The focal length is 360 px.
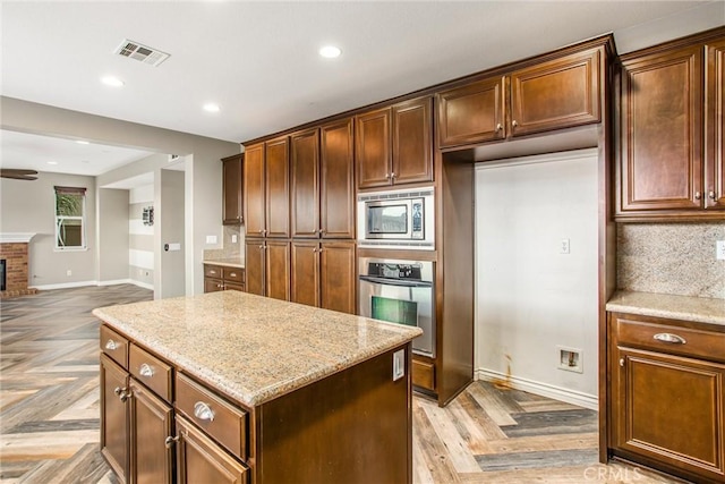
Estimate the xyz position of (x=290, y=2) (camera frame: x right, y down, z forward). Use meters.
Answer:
(-0.37, -1.24, 1.89)

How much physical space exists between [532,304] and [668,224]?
1047mm

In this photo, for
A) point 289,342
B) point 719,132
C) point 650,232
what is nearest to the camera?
point 289,342

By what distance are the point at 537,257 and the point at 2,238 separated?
31.5 ft

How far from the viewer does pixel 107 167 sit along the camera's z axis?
286 inches

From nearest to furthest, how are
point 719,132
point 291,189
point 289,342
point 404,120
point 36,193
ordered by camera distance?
point 289,342
point 719,132
point 404,120
point 291,189
point 36,193

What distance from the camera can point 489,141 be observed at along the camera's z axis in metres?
2.47

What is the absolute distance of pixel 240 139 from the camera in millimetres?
4781

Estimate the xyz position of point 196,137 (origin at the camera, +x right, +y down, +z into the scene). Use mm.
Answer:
(-2122, -1333, 4664)

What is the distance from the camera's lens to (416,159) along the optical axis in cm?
284

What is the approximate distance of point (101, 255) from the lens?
852cm

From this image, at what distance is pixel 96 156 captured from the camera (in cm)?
620

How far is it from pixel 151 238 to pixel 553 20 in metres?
8.50

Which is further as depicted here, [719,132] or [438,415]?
[438,415]

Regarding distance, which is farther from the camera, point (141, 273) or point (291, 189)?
point (141, 273)

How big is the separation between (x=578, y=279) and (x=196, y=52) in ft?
10.3

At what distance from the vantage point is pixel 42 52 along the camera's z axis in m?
2.40

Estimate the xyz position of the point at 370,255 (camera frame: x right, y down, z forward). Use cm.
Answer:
(7, 12, 312)

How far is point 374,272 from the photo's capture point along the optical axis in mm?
3094

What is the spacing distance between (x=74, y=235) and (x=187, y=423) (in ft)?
30.6

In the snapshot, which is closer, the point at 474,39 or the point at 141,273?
the point at 474,39

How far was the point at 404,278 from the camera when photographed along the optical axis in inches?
114

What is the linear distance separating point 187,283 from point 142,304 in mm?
2961
